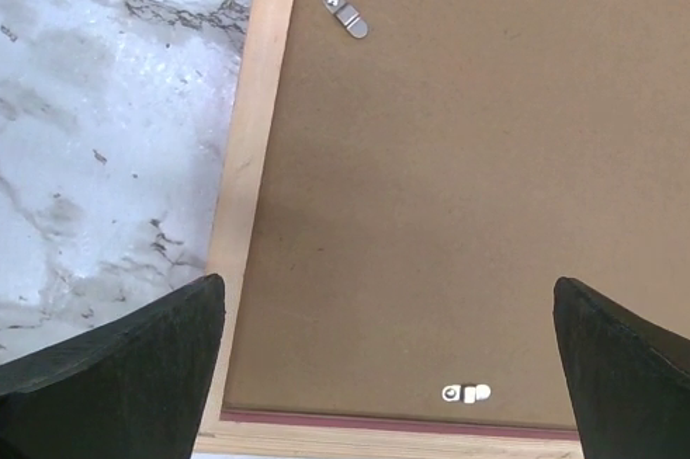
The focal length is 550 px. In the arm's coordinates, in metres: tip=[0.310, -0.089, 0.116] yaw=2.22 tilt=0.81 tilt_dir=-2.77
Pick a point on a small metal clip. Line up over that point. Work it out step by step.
Small metal clip: at (347, 16)
Spot straight below the gripper: (337, 242)
Error right in the image ~ 0.005 m
Error up in the image ~ 0.094 m
Image right, in the arm's axes = (cos(yaw), sin(yaw)) = (cos(2.22), sin(2.22)) = (-0.605, 0.797)
Image up, in the arm's axes = (-sin(yaw), cos(yaw)) = (-0.797, -0.605)
Move = error right * image right + error up * image up = 0.005 * (-0.605, 0.797) + 0.094 * (-0.797, -0.605) = (-0.078, -0.053) m
Target = tip + move = (0.310, -0.089) + (-0.078, -0.053) = (0.232, -0.142) m
Length of the move = sqrt((-0.078)**2 + (-0.053)**2) = 0.094 m
Lined up already (within 0.02 m)? 0.094 >= 0.02, so no
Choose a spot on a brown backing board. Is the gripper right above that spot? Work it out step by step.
Brown backing board: at (597, 87)
Spot straight below the gripper: (337, 242)
Error right in the image ~ 0.125 m
Error up in the image ~ 0.070 m
Image right, in the arm's axes = (cos(yaw), sin(yaw)) = (cos(2.22), sin(2.22)) = (-0.605, 0.797)
Image up, in the arm's axes = (-sin(yaw), cos(yaw)) = (-0.797, -0.605)
Move = error right * image right + error up * image up = 0.125 * (-0.605, 0.797) + 0.070 * (-0.797, -0.605) = (-0.131, 0.057) m
Target = tip + move = (0.310, -0.089) + (-0.131, 0.057) = (0.179, -0.032) m
Length of the move = sqrt((-0.131)**2 + 0.057**2) = 0.143 m
Lined up (within 0.02 m)? 0.143 >= 0.02, so no
